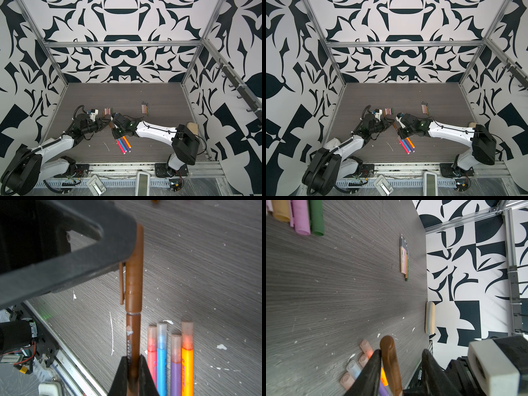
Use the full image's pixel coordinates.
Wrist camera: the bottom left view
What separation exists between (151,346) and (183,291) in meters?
0.095

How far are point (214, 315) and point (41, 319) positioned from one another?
37.9 cm

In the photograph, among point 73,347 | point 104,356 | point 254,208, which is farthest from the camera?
point 73,347

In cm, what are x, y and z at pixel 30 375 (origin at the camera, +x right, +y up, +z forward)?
(-27.3, -19.8, 30.2)

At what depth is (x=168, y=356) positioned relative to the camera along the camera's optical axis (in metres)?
0.175

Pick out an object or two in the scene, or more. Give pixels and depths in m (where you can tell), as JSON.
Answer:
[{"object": "brown pen", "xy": [133, 335], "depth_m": 0.083}, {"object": "cap", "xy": [133, 281]}]

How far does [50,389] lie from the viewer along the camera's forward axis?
0.249 metres

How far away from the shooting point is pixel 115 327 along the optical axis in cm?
21.1

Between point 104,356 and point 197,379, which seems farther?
point 104,356

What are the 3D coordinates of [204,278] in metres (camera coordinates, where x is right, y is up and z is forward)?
(0.106, 0.026, 0.157)

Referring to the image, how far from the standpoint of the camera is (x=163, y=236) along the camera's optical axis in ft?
0.588

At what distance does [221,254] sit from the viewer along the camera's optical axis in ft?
0.491

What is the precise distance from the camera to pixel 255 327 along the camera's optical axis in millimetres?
136

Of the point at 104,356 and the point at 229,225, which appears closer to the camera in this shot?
the point at 229,225

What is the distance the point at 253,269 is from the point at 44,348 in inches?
16.46

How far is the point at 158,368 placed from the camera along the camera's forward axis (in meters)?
0.168

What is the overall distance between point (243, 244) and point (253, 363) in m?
0.145

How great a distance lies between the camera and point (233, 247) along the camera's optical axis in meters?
0.145
